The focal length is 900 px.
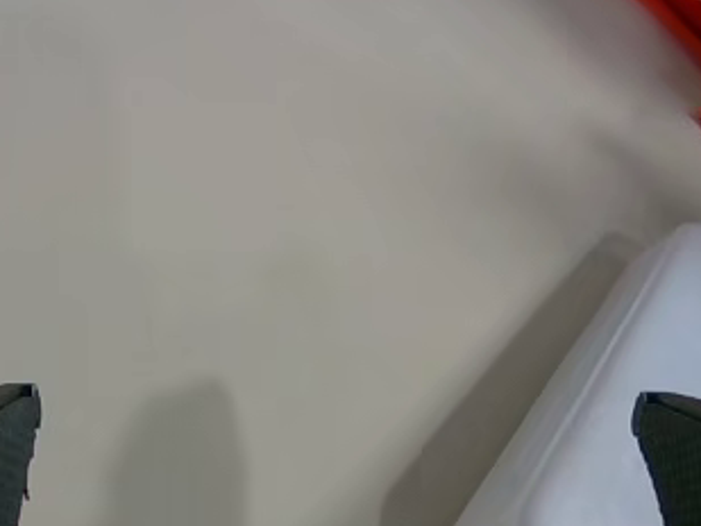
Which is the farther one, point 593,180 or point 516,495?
point 593,180

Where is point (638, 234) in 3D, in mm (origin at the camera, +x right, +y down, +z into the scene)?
(94, -9, 304)

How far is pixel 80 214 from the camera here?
0.576 feet

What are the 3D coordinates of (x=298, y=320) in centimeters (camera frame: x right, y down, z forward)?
(-1.1, 1.3, 19.1)

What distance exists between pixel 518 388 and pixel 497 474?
46 mm

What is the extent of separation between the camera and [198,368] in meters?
0.170

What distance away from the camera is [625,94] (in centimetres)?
36.6

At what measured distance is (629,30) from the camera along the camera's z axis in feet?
1.331

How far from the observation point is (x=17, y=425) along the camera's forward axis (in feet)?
0.307

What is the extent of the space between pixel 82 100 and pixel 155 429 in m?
0.078

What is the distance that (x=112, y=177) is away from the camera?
18.5cm

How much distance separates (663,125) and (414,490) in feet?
0.784

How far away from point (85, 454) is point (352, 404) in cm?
6.0

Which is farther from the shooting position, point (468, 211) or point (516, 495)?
point (468, 211)

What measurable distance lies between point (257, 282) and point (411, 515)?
5.9cm

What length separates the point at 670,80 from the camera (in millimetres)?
400

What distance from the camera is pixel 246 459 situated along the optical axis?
0.540 ft

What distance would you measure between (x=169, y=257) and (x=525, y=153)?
5.75 inches

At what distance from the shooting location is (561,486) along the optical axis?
0.537 ft

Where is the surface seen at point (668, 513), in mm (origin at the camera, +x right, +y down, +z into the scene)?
(35, 27, 98)
